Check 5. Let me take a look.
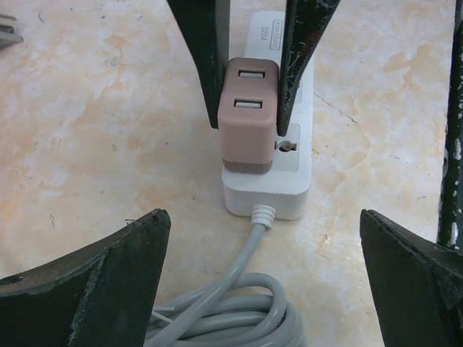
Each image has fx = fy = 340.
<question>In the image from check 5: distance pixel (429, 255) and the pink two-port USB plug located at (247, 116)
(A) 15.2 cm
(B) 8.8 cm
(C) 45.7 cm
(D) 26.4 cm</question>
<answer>B</answer>
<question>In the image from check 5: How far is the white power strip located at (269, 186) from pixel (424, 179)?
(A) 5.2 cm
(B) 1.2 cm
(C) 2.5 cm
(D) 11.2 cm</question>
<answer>D</answer>
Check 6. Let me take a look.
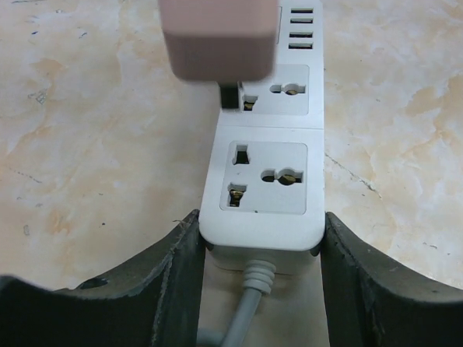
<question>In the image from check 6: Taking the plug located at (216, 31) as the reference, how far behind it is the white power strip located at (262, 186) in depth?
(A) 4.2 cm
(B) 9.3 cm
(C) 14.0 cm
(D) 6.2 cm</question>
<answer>D</answer>
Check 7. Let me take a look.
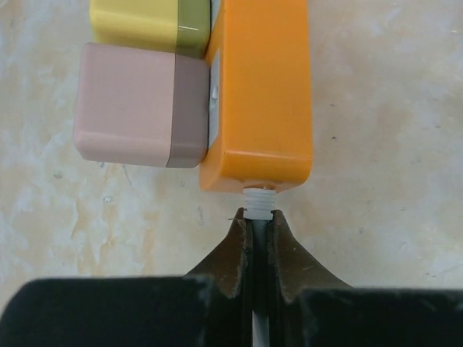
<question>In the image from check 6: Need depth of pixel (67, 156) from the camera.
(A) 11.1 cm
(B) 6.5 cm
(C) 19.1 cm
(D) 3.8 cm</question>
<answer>C</answer>
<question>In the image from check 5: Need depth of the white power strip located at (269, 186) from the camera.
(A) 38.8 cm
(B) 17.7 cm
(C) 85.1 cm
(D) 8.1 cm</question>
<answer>B</answer>
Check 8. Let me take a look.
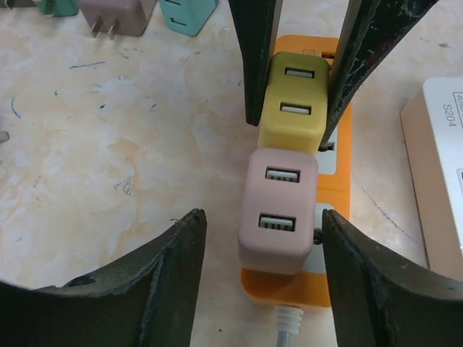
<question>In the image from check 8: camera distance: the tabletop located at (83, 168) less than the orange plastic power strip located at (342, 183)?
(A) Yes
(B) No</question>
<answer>B</answer>
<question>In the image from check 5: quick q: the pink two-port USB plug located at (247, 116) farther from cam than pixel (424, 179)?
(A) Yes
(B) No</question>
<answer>B</answer>
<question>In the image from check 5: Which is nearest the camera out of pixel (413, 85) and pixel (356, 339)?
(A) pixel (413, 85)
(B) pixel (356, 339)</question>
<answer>B</answer>
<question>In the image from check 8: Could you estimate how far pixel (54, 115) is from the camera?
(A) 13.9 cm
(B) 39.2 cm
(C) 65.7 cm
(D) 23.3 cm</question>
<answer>D</answer>
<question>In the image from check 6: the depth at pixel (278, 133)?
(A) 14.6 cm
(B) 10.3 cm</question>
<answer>A</answer>
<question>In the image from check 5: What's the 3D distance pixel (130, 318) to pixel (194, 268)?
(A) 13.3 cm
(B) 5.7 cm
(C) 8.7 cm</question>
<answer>C</answer>
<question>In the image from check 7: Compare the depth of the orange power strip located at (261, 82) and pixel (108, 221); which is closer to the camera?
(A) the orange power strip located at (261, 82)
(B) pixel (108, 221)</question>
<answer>A</answer>
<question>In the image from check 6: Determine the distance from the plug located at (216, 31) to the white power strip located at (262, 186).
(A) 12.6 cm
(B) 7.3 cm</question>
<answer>B</answer>
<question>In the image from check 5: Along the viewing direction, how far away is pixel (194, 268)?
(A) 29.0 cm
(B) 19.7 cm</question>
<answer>B</answer>
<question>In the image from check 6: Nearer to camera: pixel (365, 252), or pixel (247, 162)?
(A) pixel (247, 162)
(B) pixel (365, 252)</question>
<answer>B</answer>
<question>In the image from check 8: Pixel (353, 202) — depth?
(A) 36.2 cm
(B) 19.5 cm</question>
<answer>B</answer>
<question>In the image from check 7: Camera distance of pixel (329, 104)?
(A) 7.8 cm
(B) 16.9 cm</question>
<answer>B</answer>
